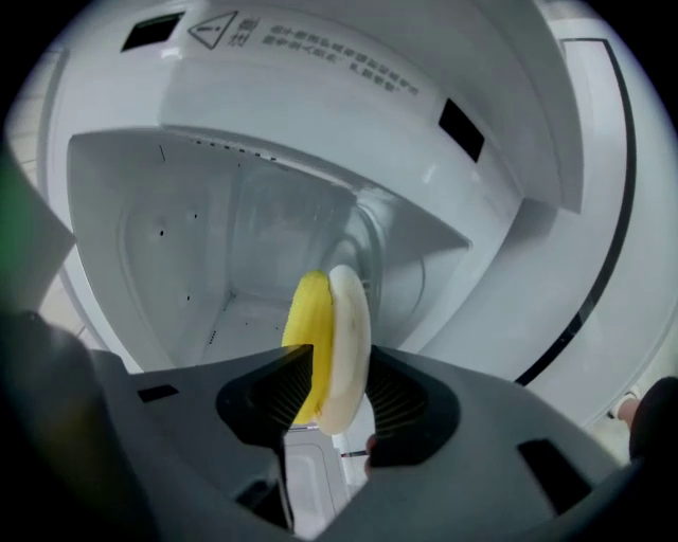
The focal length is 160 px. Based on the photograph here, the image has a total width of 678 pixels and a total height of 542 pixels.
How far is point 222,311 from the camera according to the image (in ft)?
0.967

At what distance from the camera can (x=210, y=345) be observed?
0.230 metres

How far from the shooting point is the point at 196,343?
20.6 cm

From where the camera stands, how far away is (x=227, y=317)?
0.289m

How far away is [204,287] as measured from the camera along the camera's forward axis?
0.799 ft

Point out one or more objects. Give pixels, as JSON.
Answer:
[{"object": "corn", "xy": [317, 340]}]
